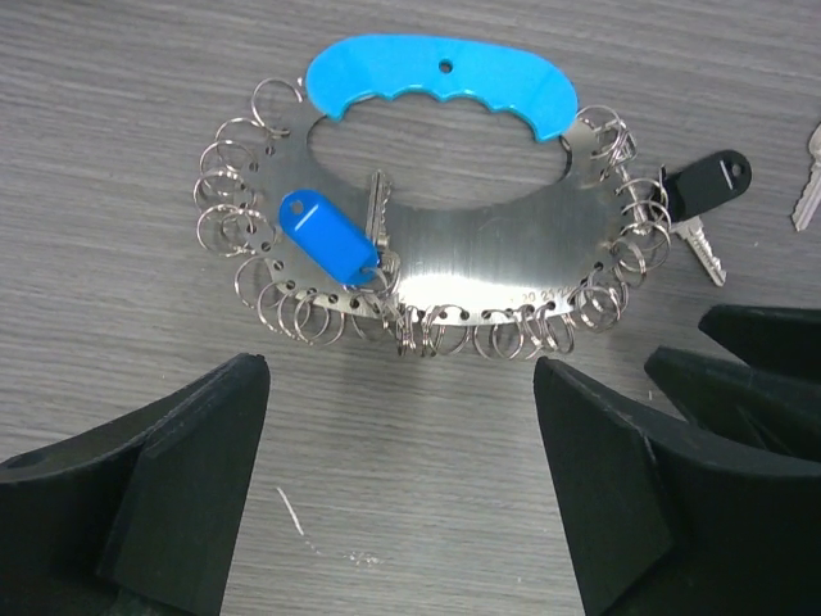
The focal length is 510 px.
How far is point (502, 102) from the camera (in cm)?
21.5
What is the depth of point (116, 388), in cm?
21.3
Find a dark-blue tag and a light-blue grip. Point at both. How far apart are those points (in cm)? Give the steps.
Dark-blue tag: at (327, 236), depth ≈ 21.1 cm
Light-blue grip: at (443, 77), depth ≈ 21.4 cm
Difference across the image ≈ 8.4 cm
Depth difference = 21.4 − 21.1 = 0.3 cm
Total distance = √(difference across the image² + depth difference²) = √(8.4² + 0.3²) = 8.4 cm
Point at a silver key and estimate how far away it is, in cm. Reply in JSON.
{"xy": [379, 212], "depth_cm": 21.6}
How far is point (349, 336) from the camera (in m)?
0.22
